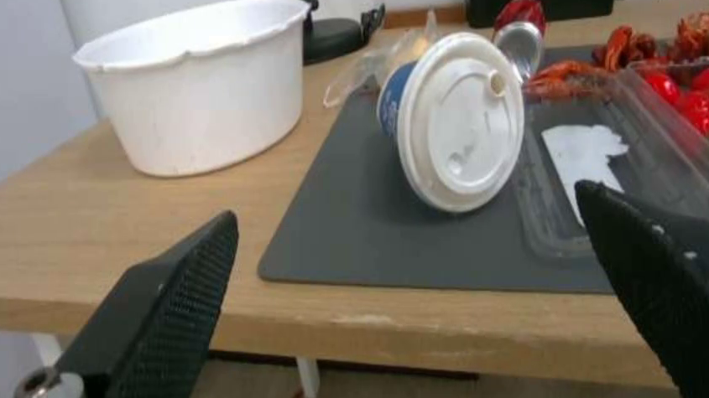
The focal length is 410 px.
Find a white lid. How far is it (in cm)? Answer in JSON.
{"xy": [461, 114], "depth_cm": 26.0}
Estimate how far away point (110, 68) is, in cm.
33.9
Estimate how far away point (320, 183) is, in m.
0.349
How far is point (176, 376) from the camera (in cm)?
8.4
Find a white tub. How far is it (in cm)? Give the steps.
Location: (198, 87)
Edges: (106, 113), (302, 64)
Size in the image = √((302 - 106)² + (113 - 64)²) = 202 px
True size ≈ 18.8 cm
Distance from the camera = focal length × true size / size in the image = 410 × 18.8 / 202 = 38.2 cm
